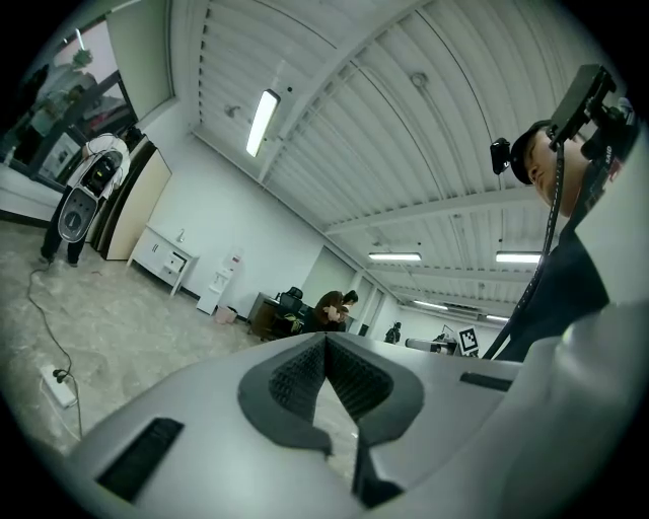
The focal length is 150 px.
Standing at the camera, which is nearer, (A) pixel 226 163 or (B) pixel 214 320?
(B) pixel 214 320

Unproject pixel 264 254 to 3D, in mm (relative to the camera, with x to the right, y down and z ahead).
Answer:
(-1370, -94, 3366)

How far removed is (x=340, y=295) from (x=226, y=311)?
2.056 m

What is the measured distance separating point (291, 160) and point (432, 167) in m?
2.200

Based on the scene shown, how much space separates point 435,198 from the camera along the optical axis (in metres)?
1.798

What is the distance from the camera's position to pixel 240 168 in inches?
111.41

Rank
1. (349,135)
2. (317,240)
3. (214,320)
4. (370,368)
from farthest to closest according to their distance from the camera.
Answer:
(317,240) > (214,320) > (349,135) > (370,368)

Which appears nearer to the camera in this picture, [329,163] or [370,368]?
[370,368]

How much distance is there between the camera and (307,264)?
157.31 inches

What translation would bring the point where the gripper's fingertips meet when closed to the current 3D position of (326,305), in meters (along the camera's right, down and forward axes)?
(0.015, 0.654, 2.168)

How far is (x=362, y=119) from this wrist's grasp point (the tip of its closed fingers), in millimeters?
2063

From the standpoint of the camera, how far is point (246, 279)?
123.92 inches

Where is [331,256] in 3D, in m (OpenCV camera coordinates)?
(0.192, -0.061, 4.480)

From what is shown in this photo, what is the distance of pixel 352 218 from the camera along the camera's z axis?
10.629 ft

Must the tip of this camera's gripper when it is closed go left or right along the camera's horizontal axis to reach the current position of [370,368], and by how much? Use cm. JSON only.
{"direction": "right", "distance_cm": 1.8}

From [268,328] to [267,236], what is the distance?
79.08 inches

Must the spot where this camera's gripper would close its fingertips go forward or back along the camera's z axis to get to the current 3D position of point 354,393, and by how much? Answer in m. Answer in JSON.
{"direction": "back", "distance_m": 0.031}

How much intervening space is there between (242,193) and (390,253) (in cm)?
352.9

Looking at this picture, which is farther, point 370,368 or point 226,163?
point 226,163

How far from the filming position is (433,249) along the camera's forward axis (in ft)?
9.224

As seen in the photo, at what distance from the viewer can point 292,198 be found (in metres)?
3.494

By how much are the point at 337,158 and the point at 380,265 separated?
3.534 metres

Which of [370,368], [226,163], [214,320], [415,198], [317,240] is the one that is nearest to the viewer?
[370,368]

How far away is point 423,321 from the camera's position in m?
4.577

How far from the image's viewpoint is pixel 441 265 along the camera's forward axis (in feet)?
10.139

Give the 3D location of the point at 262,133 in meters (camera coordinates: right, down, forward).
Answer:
(-0.810, -1.640, 1.595)

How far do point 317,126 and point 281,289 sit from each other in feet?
10.780
